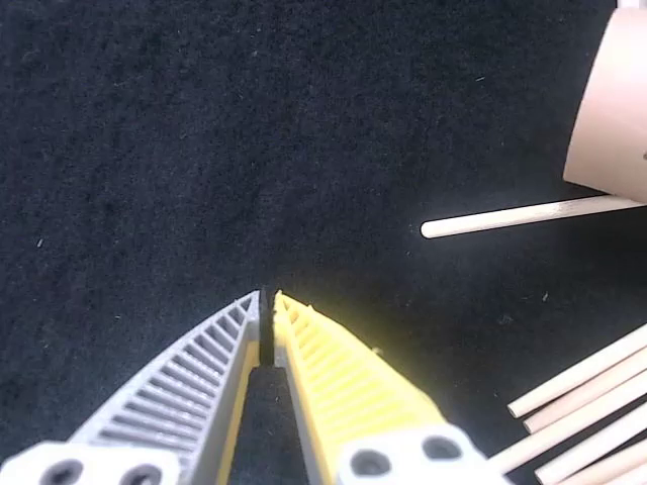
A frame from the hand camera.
Can you estimate how far pixel [409, 240] is from the single chopstick at [526, 215]? Use mm. A rough figure will do. Digits only.
42
Can you estimate how far pixel [123, 104] is from pixel [69, 411]? Use mm. A rough figure will do. Digits only.
113
Can you estimate how far pixel [425, 448] is from pixel [21, 416]? Use mm. A rough figure will do. Digits only.
144
Can you estimate how far pixel [466, 223] is from pixel [108, 250]? Use mm. A rough figure will do. Digits only.
129
